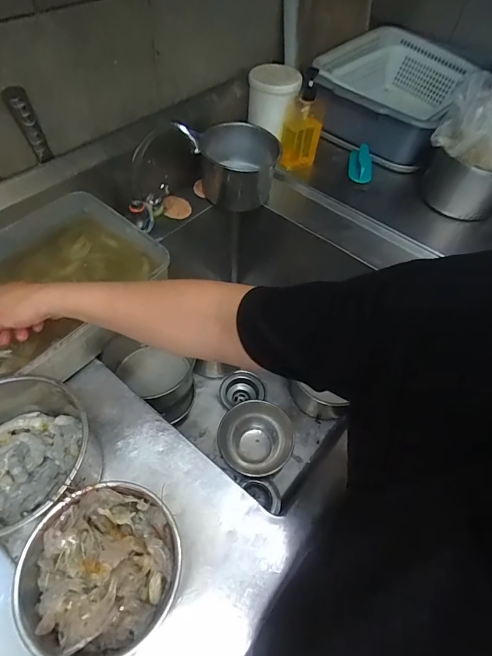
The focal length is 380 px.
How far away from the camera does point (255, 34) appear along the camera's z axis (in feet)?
2.819

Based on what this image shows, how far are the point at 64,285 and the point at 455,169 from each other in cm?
79.3

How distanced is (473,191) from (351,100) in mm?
346

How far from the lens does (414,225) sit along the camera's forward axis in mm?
887

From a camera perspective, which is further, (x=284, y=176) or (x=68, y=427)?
(x=284, y=176)

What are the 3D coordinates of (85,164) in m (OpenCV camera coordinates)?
(-0.286, -0.292, 0.676)

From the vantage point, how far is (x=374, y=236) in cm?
83.5

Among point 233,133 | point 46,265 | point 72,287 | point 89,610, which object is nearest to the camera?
point 89,610

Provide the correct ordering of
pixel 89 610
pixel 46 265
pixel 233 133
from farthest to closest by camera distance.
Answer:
1. pixel 233 133
2. pixel 46 265
3. pixel 89 610

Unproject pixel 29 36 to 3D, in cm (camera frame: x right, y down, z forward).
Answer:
(-30.4, -41.0, 53.3)

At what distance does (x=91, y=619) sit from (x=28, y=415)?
274 millimetres

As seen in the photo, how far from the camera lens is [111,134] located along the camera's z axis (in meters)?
0.713

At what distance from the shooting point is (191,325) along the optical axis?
0.417 m

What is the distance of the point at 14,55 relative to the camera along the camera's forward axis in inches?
20.92

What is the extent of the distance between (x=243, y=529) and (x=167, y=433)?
0.547 ft

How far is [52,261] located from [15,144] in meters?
0.190

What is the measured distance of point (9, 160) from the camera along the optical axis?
613mm

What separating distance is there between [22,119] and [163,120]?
310mm

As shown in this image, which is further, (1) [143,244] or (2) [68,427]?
(1) [143,244]

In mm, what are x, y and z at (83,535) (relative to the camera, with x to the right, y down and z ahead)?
(-160, 204, 373)

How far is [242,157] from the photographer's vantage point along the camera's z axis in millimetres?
894

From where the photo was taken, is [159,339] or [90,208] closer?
[159,339]

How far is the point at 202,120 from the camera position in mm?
822
